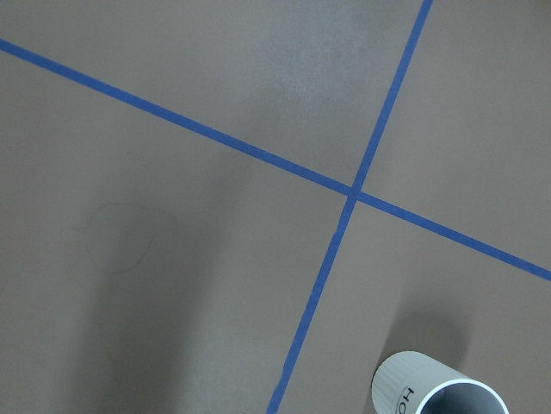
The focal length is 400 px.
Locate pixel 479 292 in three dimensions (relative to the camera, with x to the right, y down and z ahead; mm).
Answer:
(210, 90, 412)

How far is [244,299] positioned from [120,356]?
0.12 m

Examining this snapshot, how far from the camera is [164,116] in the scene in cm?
39.2

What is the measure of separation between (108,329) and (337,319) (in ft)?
0.72

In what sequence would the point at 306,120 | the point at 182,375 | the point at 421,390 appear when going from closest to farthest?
1. the point at 421,390
2. the point at 182,375
3. the point at 306,120

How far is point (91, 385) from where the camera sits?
366 millimetres

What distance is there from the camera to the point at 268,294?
0.39 metres

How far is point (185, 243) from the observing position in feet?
1.26

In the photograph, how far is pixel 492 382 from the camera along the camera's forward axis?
40.7 cm

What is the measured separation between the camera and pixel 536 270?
0.42 meters

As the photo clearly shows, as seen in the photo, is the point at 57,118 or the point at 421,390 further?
the point at 57,118

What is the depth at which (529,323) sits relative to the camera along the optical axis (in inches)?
16.36

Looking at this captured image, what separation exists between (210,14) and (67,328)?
335 mm

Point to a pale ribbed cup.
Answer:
[440, 390]

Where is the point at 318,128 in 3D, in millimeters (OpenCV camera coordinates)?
(43, -79, 408)

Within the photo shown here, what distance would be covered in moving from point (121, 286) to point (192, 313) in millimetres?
71

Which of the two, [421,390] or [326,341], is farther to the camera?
[326,341]

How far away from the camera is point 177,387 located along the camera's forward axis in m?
0.37
